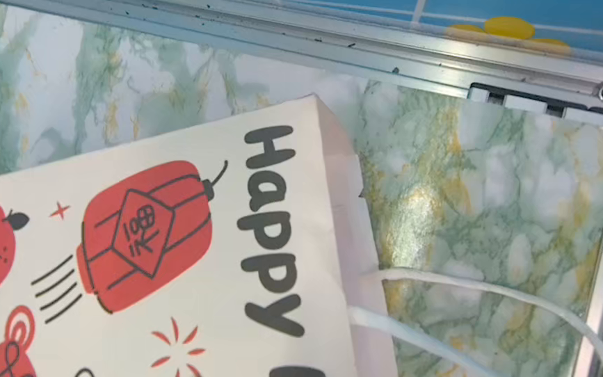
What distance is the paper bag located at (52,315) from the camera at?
about 181 millimetres

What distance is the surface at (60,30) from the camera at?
about 344 millimetres

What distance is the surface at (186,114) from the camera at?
about 306 millimetres

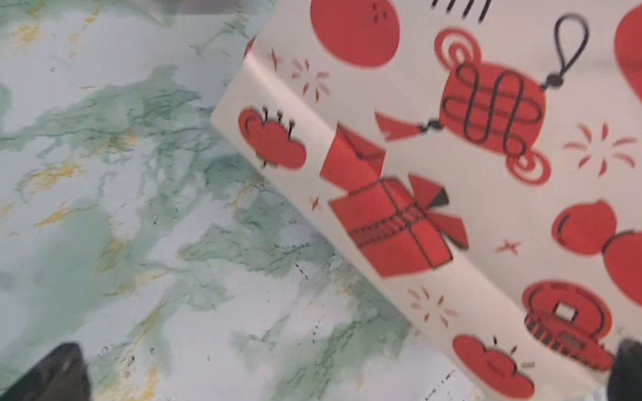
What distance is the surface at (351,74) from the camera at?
about 208 millimetres

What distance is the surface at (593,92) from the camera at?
about 163 millimetres

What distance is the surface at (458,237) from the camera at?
about 228 millimetres

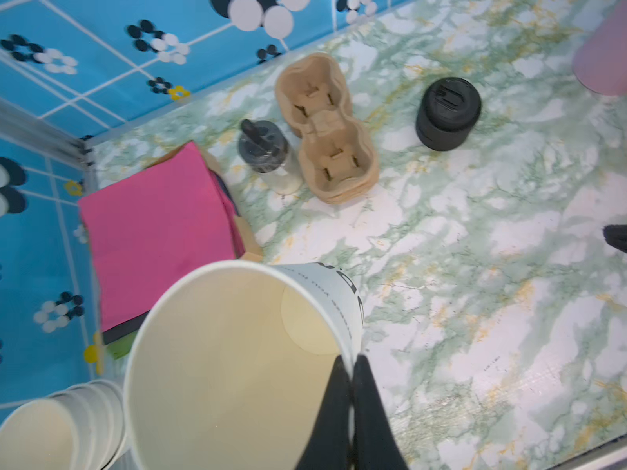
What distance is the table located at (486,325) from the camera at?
about 344 millimetres

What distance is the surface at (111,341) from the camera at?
about 400 millimetres

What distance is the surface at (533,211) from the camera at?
about 351 millimetres

